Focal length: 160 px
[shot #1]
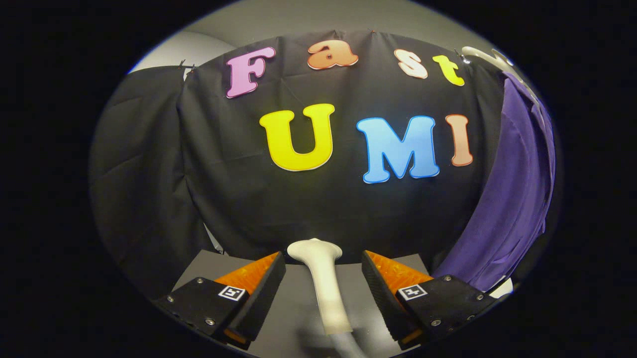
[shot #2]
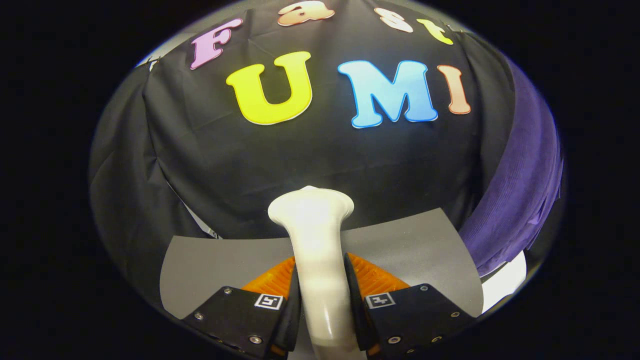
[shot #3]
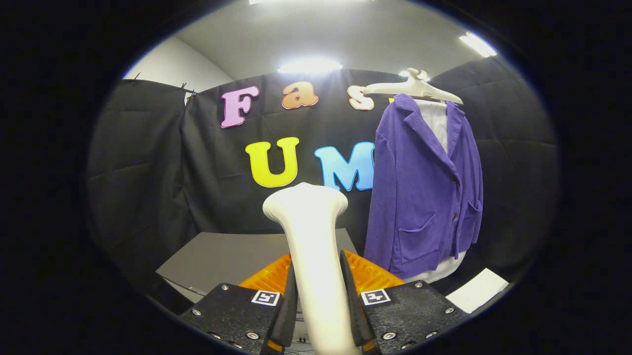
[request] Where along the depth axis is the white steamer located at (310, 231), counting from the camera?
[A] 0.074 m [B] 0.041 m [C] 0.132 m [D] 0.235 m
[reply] C
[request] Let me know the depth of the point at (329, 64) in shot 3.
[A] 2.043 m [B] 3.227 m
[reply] A
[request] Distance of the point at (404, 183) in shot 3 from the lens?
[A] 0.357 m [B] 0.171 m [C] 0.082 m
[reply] A
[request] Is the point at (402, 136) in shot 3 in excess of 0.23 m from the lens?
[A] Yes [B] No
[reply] A
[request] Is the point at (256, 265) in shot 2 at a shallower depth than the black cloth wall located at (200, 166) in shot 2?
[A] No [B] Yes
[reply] B
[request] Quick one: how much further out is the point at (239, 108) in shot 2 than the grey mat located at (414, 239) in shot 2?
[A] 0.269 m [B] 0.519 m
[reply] A
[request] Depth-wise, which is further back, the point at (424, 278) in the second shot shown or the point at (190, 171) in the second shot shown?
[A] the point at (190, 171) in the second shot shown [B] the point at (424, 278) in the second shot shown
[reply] A
